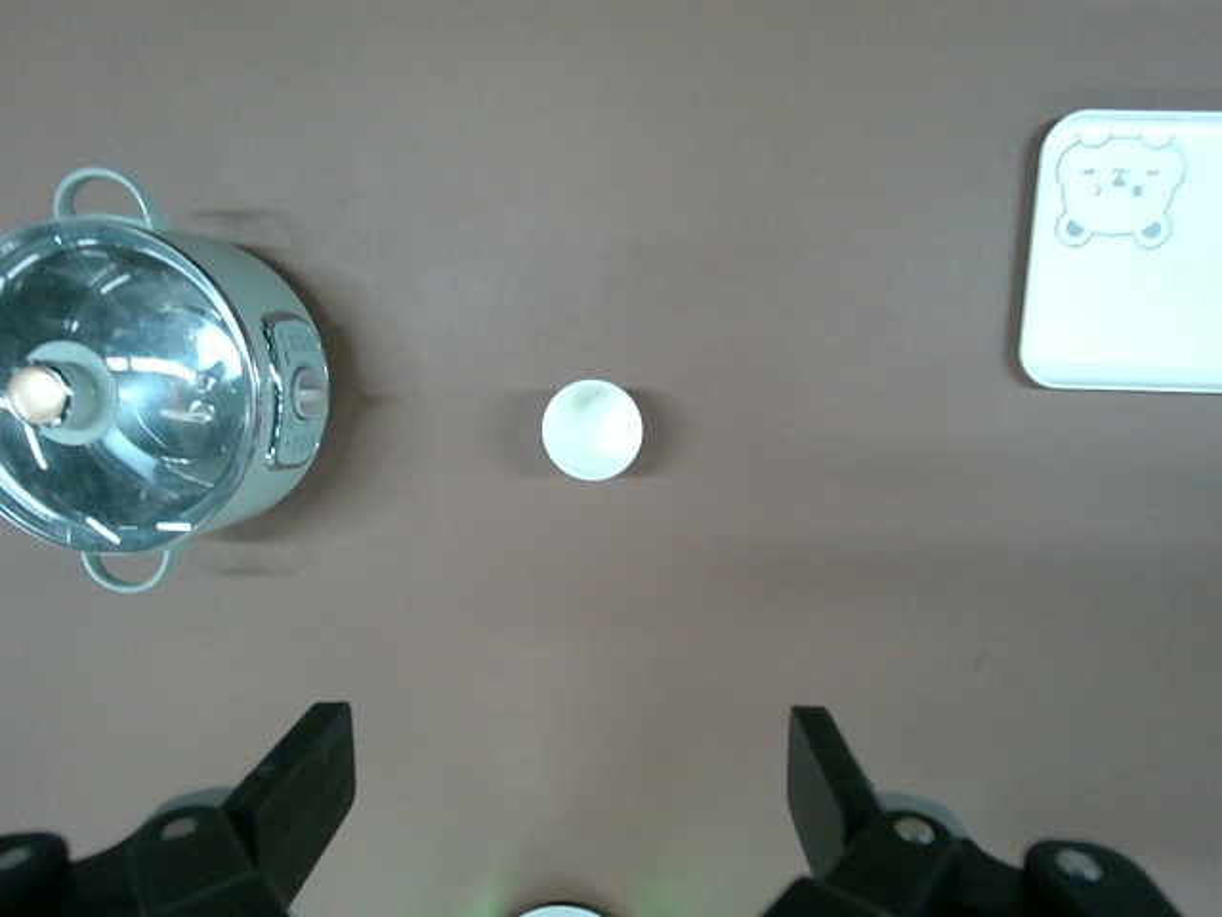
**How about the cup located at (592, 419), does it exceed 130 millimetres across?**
no

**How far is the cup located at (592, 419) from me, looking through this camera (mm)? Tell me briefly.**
The cup located at (592, 419) sits 568 millimetres from the camera.

